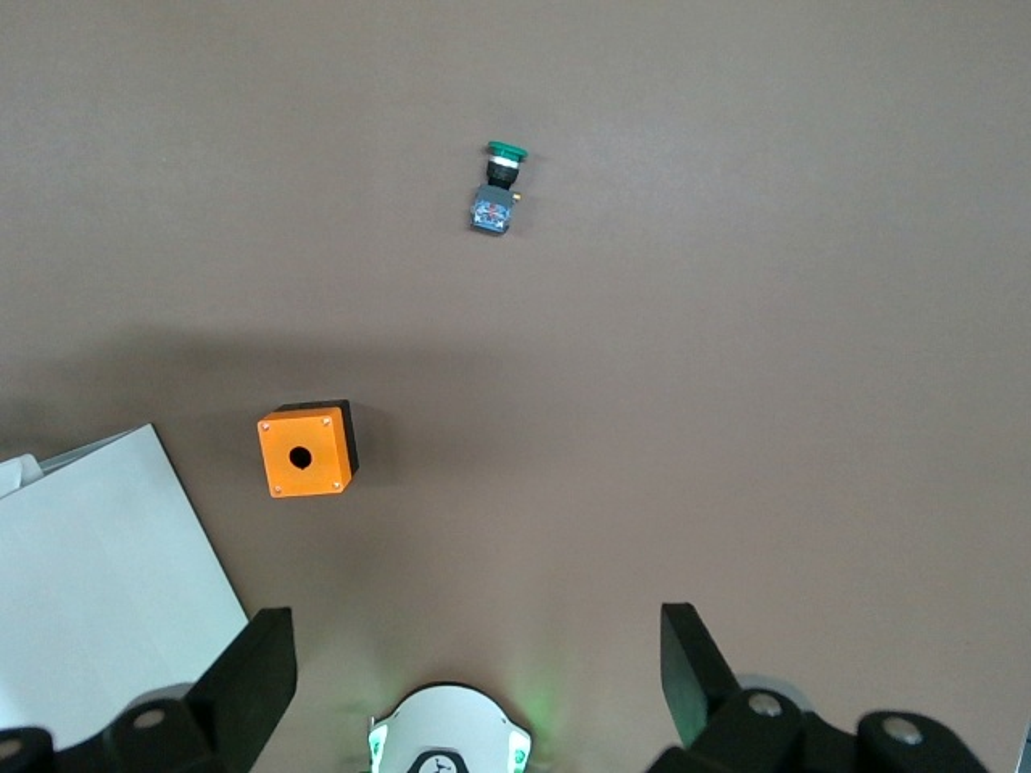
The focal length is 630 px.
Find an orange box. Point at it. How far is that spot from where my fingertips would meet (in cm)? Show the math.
Where the fingertips would meet: at (478, 615), depth ≈ 16.4 cm
Orange box: at (306, 438), depth ≈ 58.9 cm
Ahead = object depth − fingertip depth = 58.9 − 16.4 = 42.5 cm
Right of the fingertips ≈ -19.0 cm
Down from the fingertips ≈ -1.3 cm
Straight-line distance = √(ahead² + right² + down²) = √(42.5² + (-19.0)² + (-1.3)²) = 46.6 cm
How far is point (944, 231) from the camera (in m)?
0.599
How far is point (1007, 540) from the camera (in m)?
0.676
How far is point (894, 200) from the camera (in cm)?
59.3
